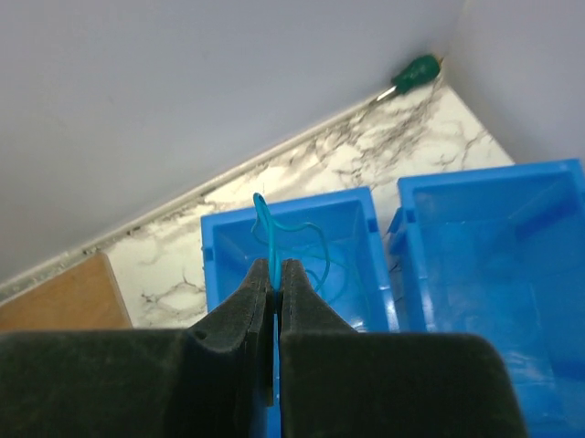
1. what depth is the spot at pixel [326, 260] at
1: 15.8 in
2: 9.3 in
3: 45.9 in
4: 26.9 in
1
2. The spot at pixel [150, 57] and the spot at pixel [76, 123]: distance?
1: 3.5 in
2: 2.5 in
1
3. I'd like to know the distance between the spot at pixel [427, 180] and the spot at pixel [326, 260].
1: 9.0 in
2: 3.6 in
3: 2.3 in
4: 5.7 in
4
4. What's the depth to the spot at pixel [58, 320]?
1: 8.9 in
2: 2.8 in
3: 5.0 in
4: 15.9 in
4
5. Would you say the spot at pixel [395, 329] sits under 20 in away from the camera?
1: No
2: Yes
2
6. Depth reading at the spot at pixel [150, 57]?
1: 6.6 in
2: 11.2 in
2
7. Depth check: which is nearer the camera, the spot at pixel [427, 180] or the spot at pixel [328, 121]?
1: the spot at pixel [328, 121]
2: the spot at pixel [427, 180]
2
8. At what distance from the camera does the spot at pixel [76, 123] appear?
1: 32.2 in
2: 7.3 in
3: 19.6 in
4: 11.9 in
4
